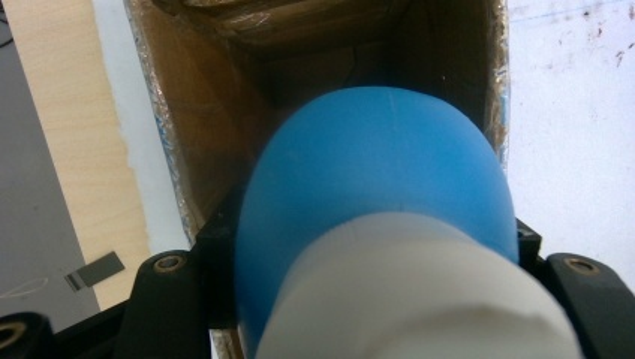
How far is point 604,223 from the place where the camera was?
26.6 centimetres

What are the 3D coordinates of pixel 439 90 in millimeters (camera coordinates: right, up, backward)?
(51, 37, -135)

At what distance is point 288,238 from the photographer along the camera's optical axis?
7.9 cm

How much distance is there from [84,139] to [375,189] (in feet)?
1.01

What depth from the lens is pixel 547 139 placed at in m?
0.26

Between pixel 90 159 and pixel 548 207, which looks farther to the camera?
pixel 90 159

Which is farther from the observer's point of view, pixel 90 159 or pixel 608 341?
pixel 90 159

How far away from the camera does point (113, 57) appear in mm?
267

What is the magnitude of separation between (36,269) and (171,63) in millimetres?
1312

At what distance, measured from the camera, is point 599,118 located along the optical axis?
0.25 meters

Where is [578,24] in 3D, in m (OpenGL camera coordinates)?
(0.193, 0.115, -0.239)

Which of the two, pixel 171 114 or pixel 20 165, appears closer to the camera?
pixel 171 114

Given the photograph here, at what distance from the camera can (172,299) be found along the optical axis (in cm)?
7.1

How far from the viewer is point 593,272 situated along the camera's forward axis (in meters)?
0.08

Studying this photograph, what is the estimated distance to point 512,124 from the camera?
254 mm

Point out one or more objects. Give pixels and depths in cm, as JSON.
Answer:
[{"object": "blue bottle", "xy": [375, 186], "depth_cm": 7.8}]

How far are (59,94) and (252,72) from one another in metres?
0.21

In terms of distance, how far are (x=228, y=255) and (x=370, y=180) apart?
44mm
